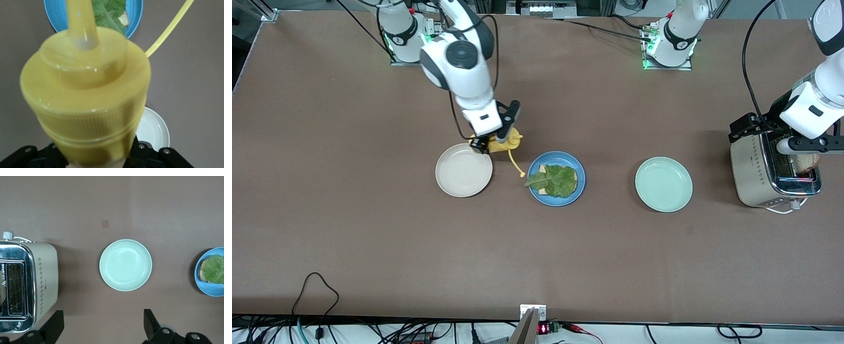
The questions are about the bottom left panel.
- Before I pick it up, is the pale green plate at (x=126, y=265) wider than 0.4 metres?
- No.
- Which is further into the scene, the blue plate at (x=206, y=288) or the toaster at (x=42, y=281)?
- The blue plate.
